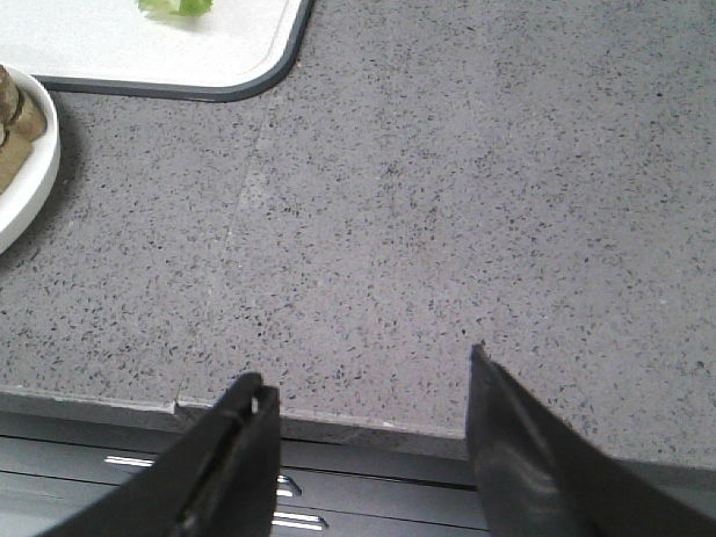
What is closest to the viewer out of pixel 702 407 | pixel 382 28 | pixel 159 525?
pixel 159 525

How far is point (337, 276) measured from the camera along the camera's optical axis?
0.292m

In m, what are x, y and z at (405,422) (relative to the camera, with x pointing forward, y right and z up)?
(0.252, 0.021, -0.067)

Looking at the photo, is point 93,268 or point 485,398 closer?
point 485,398

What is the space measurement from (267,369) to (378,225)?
0.096 metres

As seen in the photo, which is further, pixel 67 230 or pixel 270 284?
pixel 67 230

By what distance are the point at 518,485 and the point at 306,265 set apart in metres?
0.228

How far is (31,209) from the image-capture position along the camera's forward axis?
12.06 inches

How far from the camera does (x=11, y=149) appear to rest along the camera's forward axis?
0.327 m

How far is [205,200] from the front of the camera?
0.322m

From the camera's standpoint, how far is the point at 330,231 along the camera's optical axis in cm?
30.7

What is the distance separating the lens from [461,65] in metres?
0.368

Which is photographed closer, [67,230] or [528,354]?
[528,354]

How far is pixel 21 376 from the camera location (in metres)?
0.274

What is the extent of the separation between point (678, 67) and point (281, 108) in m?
0.248

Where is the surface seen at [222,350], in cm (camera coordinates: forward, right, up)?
(27.5, -6.5, -3.9)

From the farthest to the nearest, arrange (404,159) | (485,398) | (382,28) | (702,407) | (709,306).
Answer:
(382,28)
(404,159)
(709,306)
(702,407)
(485,398)

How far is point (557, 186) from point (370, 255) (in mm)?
111

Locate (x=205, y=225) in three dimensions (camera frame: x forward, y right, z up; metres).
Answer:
(0.313, -0.083, 0.024)

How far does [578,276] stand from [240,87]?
0.229 m

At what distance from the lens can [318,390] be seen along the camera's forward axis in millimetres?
262

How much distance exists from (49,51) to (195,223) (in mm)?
186

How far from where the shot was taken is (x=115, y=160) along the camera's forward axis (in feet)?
1.122
